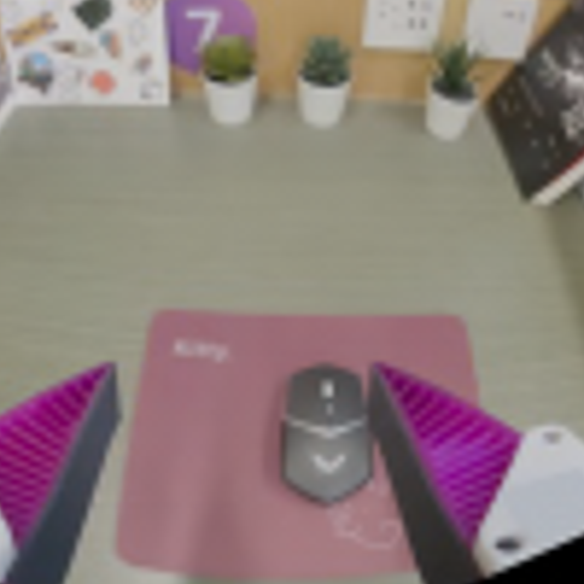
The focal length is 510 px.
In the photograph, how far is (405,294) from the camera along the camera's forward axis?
1.439 ft

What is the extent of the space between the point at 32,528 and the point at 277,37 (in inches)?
21.72

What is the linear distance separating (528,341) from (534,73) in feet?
1.047

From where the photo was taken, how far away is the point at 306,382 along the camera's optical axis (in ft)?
1.183

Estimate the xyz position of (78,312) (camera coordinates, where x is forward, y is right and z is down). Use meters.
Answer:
(0.410, -0.178, 0.023)

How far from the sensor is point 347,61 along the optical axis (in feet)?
1.665

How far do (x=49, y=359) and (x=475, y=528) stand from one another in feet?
1.233

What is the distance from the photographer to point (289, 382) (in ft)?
1.195

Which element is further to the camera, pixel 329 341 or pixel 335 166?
pixel 335 166

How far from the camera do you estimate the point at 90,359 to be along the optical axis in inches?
15.27

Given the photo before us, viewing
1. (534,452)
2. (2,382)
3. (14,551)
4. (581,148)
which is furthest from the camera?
(581,148)

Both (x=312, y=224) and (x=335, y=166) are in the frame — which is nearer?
(x=312, y=224)

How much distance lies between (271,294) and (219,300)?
44 millimetres

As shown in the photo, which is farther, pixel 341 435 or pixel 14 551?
pixel 341 435

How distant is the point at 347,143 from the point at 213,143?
0.149 m

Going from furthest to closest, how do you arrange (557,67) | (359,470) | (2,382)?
1. (557,67)
2. (2,382)
3. (359,470)

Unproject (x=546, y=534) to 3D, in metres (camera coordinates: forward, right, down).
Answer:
(0.074, 0.046, 0.046)

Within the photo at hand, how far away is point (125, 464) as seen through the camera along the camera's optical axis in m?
0.343

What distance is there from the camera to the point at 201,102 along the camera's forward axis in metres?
0.576

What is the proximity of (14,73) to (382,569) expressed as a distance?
2.154ft

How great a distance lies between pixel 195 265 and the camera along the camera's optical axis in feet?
1.462

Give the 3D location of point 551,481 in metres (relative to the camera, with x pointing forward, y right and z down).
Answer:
(0.090, 0.054, 0.042)

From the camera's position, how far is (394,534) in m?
0.324
